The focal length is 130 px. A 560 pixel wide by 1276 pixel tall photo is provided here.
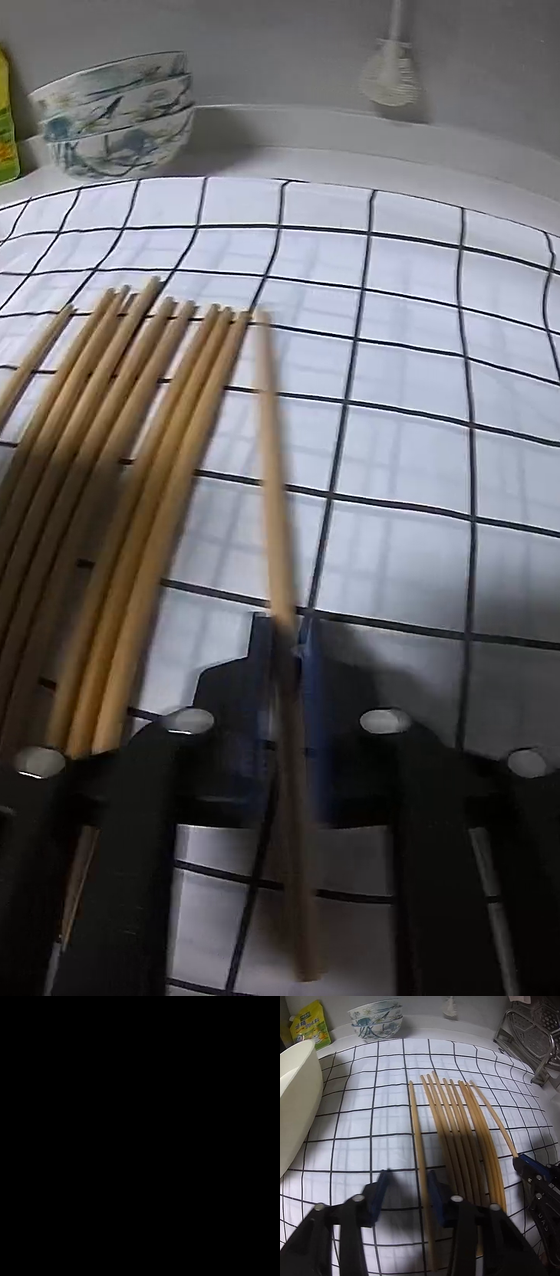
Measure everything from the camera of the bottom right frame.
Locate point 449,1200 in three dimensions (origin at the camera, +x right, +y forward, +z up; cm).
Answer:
(1.9, 7.6, -4.1)

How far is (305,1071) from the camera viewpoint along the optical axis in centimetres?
8.9

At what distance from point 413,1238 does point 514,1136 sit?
0.609 feet

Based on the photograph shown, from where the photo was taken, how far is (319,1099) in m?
0.142

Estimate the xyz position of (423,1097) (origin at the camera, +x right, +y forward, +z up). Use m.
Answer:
(0.005, 0.170, 0.052)

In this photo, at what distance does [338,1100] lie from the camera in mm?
157

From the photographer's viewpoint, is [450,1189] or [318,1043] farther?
[318,1043]

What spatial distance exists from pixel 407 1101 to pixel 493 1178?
0.141 meters

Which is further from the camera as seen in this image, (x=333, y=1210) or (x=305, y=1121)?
(x=305, y=1121)

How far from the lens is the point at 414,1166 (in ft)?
0.431

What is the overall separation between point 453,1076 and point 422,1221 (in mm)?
206

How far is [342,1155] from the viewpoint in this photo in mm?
127

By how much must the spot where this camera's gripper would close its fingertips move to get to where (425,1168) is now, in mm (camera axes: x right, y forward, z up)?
(19, 2, 6)

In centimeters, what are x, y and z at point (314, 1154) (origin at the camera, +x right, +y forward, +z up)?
(-12.8, 12.2, -2.2)

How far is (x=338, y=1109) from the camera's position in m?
0.151

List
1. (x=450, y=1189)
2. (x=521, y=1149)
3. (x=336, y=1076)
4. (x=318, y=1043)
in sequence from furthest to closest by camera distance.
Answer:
(x=318, y=1043), (x=336, y=1076), (x=521, y=1149), (x=450, y=1189)

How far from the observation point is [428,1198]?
119 mm

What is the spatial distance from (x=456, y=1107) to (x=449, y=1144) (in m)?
0.052

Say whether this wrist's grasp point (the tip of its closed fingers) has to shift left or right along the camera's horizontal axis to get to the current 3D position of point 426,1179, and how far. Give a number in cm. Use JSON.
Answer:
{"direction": "right", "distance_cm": 2.0}

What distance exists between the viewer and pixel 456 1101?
0.566 feet

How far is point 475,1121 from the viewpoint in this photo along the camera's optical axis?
0.159 m

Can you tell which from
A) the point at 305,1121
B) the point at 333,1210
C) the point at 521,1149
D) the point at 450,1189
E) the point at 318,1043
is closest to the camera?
the point at 333,1210

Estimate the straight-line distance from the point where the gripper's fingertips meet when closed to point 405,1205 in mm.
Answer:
31

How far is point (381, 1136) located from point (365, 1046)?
0.190 m

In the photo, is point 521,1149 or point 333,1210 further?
point 521,1149

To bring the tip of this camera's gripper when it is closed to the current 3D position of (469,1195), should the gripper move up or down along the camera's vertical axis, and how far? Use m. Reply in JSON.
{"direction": "down", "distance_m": 0.021}

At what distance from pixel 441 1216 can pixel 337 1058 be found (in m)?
0.295
